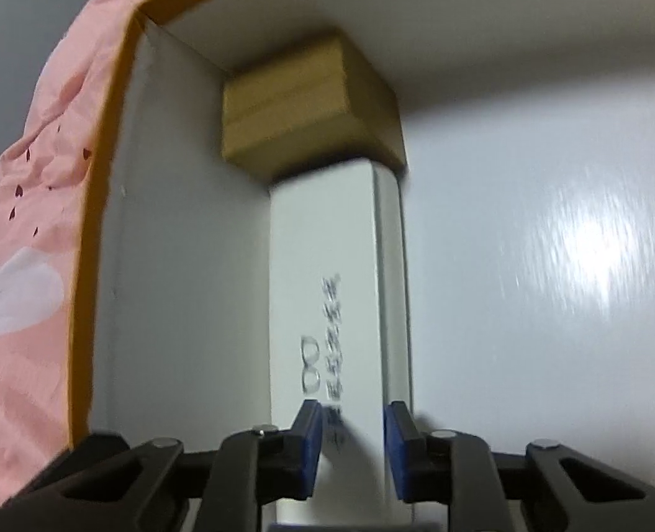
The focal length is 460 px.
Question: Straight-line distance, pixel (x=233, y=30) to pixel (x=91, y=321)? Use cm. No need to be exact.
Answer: 12

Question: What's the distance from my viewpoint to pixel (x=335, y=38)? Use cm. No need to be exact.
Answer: 16

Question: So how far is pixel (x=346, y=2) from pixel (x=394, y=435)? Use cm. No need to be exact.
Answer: 15

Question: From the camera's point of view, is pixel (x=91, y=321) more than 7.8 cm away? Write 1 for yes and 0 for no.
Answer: 1

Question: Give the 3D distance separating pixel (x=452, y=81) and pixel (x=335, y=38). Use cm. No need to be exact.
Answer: 6

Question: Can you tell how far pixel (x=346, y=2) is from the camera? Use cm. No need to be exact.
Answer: 15

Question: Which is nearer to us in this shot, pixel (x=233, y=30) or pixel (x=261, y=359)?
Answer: pixel (x=233, y=30)

